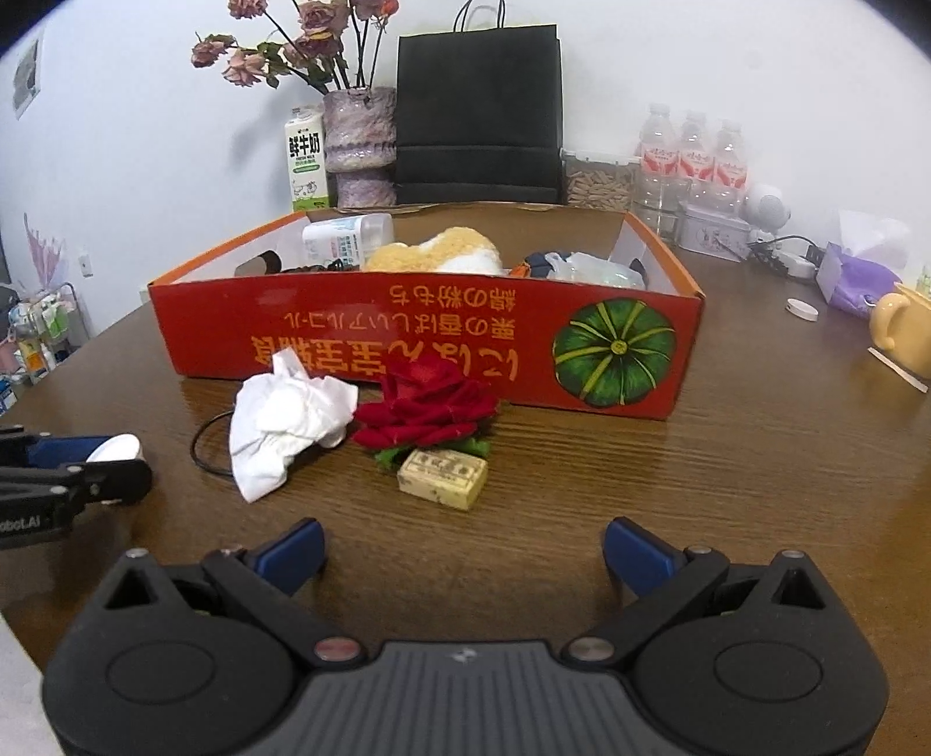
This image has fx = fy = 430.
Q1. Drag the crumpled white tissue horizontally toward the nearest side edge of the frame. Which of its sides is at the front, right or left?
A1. left

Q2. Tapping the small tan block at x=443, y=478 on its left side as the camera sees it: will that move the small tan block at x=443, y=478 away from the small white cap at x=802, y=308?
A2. no

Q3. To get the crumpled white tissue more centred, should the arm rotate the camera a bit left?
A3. yes

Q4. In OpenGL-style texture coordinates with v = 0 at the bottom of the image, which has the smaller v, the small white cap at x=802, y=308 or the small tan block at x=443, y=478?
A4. the small tan block

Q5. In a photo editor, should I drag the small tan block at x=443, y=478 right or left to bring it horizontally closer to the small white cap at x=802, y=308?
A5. right

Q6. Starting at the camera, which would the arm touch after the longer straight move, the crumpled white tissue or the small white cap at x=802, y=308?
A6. the small white cap

